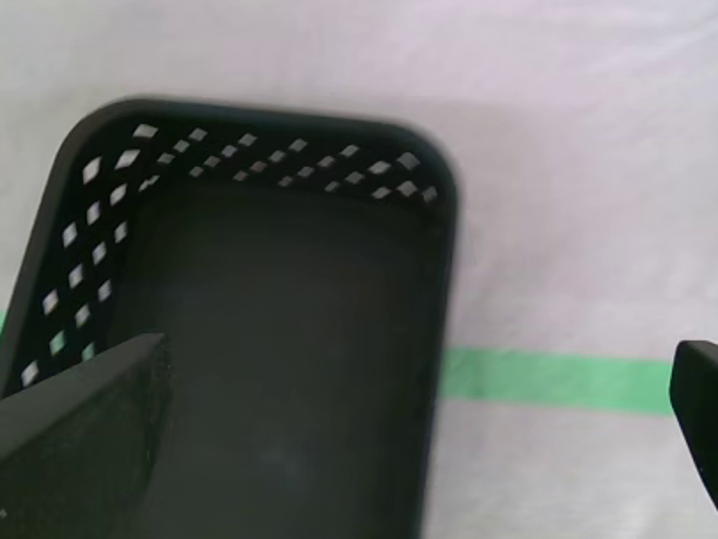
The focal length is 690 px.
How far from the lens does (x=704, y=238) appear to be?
0.260m

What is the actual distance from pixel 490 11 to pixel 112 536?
269 mm

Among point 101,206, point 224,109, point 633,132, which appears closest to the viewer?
point 224,109

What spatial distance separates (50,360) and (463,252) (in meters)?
0.154

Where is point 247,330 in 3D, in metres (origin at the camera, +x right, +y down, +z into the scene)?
(-0.043, 0.023, 0.266)

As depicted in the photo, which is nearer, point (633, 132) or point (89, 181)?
point (89, 181)

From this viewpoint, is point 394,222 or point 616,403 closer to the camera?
point 616,403

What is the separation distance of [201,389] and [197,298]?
35mm

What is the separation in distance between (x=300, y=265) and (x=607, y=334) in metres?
0.119

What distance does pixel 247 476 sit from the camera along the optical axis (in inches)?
9.94

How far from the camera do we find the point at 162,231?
28.0 centimetres

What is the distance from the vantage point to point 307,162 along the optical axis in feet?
0.824

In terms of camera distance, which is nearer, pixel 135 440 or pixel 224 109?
pixel 135 440

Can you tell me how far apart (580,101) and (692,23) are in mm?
61

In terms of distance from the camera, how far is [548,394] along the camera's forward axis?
0.251 metres

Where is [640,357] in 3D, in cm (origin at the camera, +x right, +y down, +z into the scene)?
(10.4, 3.2, 25.2)

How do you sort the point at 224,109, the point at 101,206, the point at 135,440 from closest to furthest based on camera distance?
the point at 135,440 < the point at 224,109 < the point at 101,206

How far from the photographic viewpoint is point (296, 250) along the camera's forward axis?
0.272 m

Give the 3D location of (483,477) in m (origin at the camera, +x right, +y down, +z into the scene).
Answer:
(0.044, 0.074, 0.246)

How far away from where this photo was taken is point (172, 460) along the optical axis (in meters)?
0.256

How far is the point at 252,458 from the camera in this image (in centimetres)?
25.4

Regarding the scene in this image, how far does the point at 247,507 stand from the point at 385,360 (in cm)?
7.2

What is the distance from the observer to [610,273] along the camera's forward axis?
0.854 feet
